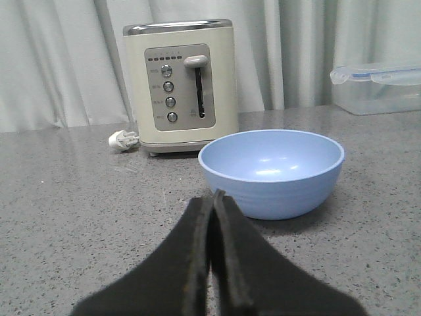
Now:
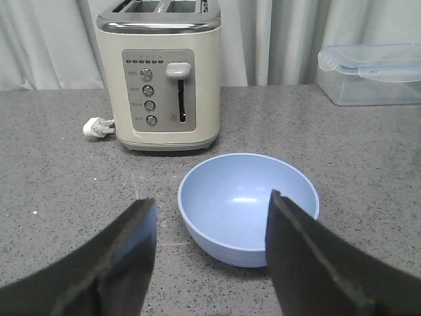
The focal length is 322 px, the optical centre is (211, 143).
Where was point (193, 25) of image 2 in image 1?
[207, 22]
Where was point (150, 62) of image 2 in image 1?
[170, 58]
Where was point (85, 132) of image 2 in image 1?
[110, 144]
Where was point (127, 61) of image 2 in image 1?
[149, 60]
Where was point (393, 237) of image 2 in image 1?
out of view
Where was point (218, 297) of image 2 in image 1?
hidden
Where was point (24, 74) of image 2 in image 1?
[57, 114]
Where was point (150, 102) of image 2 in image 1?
[170, 98]
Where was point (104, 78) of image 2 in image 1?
[129, 111]
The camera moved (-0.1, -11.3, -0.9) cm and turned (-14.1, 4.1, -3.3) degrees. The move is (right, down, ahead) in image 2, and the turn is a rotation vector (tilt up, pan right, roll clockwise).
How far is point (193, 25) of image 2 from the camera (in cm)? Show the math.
Same point in image 1: (207, 22)
Lens distortion: small
Corrected for the turn = (207, 22) rotated by (14.1, -4.1, 3.3) degrees = (192, -81)
Shift in y = -81 − 25 = -106 px
Pixels from centre = -81 − 143 = -224 px
Depth = (focal length × move down − pixels from centre × move ahead) ÷ shift = (322 × (-11.3) − (-224) × (-0.9)) ÷ (-106) = (-3638.6 − 201.6) ÷ (-106) = -3840.2 ÷ (-106) = 36.2 cm
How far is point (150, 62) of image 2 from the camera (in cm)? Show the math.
Same point in image 1: (170, 58)
Lens distortion: small
Corrected for the turn = (170, 58) rotated by (14.1, -4.1, 3.3) degrees = (149, -40)
Shift in y = -40 − 62 = -102 px
Pixels from centre = -40 − 143 = -183 px
Depth = (focal length × move down − pixels from centre × move ahead) ÷ shift = (322 × (-11.3) − (-183) × (-0.9)) ÷ (-102) = (-3638.6 − 164.7) ÷ (-102) = -3803.3 ÷ (-102) = 37.3 cm
